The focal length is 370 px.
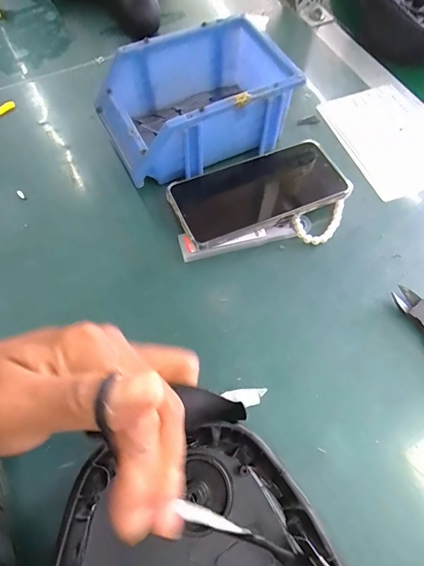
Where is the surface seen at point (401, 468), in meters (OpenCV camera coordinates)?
(0.136, 0.133, 0.262)

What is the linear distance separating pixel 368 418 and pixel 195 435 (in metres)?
0.142

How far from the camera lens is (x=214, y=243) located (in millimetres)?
323

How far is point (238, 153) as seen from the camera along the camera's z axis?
1.280ft

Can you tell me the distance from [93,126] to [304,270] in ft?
1.037

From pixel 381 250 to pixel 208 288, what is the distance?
0.168m

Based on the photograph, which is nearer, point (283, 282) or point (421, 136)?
point (283, 282)

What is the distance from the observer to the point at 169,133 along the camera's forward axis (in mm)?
313

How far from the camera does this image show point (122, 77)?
1.208 ft

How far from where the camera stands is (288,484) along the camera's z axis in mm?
218

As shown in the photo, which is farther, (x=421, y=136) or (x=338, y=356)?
(x=421, y=136)

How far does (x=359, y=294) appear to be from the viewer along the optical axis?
1.061 feet

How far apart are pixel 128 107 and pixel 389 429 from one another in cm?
39.5

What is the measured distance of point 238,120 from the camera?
34.9 cm

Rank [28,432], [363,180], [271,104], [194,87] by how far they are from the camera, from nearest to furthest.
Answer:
[28,432] < [271,104] < [363,180] < [194,87]

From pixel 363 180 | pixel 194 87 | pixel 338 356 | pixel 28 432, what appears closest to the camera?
pixel 28 432

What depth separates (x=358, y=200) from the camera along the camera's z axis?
367 mm

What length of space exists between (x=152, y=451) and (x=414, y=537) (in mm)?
213

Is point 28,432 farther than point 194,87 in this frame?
No

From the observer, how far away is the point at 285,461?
10.47 inches

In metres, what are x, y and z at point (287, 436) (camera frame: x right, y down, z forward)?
(0.057, 0.114, 0.273)

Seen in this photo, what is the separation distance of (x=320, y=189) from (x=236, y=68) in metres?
0.194

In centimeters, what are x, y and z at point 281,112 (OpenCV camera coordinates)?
(6.9, -16.9, 36.1)
